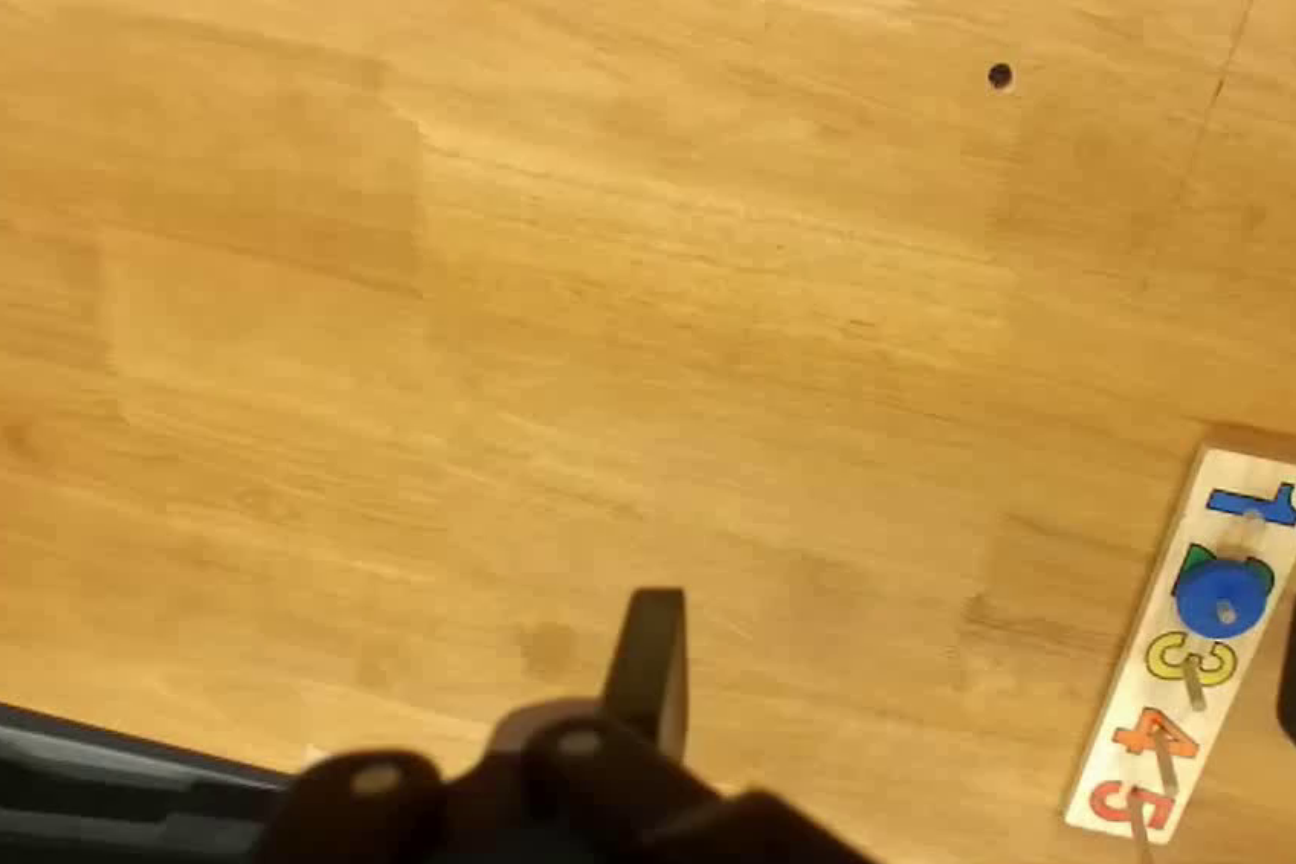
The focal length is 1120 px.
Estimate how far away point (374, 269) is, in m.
0.503
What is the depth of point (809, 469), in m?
0.515
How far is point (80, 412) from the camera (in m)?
0.560
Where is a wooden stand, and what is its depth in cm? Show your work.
Pixel: (1139, 689)
Opposite edges: (1133, 623), (1247, 667)
Apparent size = √((1247 − 1133)² + (667 − 623)²) = 122 px
Real size ≈ 5.7 cm
Depth = focal length × real size ÷ apparent size = 1120 × 5.7 ÷ 122 = 52.3 cm
